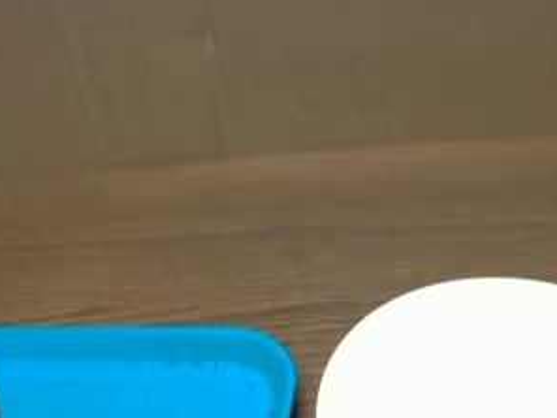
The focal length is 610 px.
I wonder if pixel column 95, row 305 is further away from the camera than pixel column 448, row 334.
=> Yes.
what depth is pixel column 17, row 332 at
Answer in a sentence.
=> From the look of it, pixel column 17, row 332 is 40.4 cm from the camera.
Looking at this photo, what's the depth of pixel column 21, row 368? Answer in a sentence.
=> The distance from the camera to pixel column 21, row 368 is 39.3 cm.
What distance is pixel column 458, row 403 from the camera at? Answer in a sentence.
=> In camera coordinates, pixel column 458, row 403 has a depth of 31.7 cm.
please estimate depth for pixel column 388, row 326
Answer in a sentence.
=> Seen from the camera, pixel column 388, row 326 lies at a depth of 33.4 cm.
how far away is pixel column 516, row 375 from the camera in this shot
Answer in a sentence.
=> The distance from the camera to pixel column 516, row 375 is 32.4 cm.
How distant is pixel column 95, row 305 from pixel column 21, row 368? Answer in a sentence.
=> The distance separating pixel column 21, row 368 and pixel column 95, row 305 is roughly 6.8 cm.
